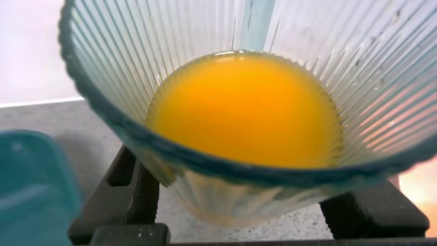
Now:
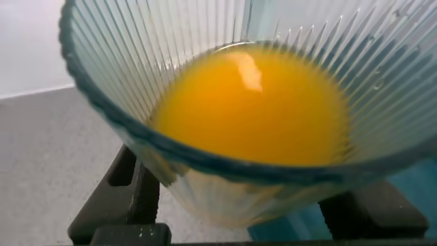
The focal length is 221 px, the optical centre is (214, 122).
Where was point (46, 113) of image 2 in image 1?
out of view
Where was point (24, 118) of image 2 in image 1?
out of view
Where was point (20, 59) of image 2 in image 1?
out of view
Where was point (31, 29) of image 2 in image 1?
out of view
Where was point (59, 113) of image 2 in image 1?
out of view
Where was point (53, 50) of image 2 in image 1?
out of view
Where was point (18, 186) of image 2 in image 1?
out of view
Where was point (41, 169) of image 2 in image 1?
out of view
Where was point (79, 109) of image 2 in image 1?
out of view
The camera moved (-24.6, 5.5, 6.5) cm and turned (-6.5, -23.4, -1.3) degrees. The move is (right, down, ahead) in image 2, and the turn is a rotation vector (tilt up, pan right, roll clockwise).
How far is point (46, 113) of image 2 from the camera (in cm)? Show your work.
Same point in image 1: out of view, so can't triangulate
Depth by eye: about 54.9 cm
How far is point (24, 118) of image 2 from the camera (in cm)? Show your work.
Same point in image 1: out of view, so can't triangulate
Depth by eye: about 57.4 cm
